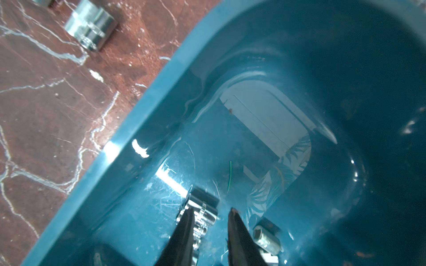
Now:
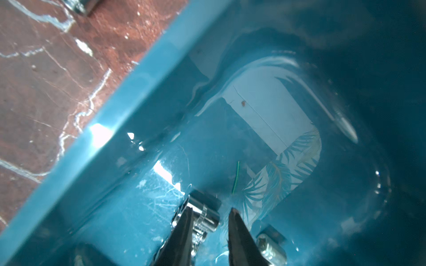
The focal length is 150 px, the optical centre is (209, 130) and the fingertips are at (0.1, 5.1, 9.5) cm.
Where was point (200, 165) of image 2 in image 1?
[198, 167]
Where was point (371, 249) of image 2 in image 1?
[353, 231]
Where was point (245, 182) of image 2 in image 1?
[239, 179]
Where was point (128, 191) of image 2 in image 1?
[137, 194]
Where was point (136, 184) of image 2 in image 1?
[143, 187]
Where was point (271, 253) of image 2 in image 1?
[265, 241]
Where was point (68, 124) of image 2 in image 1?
[85, 140]
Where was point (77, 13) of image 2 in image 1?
[91, 50]
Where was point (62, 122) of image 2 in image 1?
[80, 138]
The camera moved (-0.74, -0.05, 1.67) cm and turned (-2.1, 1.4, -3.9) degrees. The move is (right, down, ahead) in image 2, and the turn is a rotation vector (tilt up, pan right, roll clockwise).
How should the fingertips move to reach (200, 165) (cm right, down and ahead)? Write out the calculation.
Match in image 1: (198, 167)
Lens distortion: small
Without the rotation = (198, 167) rotated by (2.1, -1.4, 3.9) degrees = (192, 160)
Parallax in x = 192 - 200 = -8 px, too small to triangulate
Depth ≈ 10.3 cm
Right of the camera ≈ -0.6 cm
Down from the camera ≈ 2.2 cm
Offset = (right, down, depth) - fingertips = (-0.6, 2.2, 10.3) - (0.1, 5.1, 9.5) = (-0.7, -2.9, 0.8) cm
If I closed now, would that point be between the fingertips? no
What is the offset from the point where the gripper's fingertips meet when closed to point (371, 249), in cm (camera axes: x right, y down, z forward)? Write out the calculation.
Match in image 1: (353, 231)
Lens distortion: small
Without the rotation = (353, 231) rotated by (2.1, -1.4, 3.9) degrees = (336, 230)
Parallax in x = 336 - 371 = -35 px
Pixels from centre = 336 - 209 = 127 px
Depth = (focal length × move right - pixels from centre × move ahead) / parallax = (150 × (-0.74) - 127 × 1.67) / (-35) = (-111 - 212.09) / (-35) = -323.09 / (-35) = 9.2 cm
Right of the camera ≈ 10.0 cm
Down from the camera ≈ 6.9 cm
Offset = (right, down, depth) - fingertips = (10.0, 6.9, 9.2) - (0.1, 5.1, 9.5) = (9.9, 1.8, -0.3) cm
If I closed now, would that point be between the fingertips? no
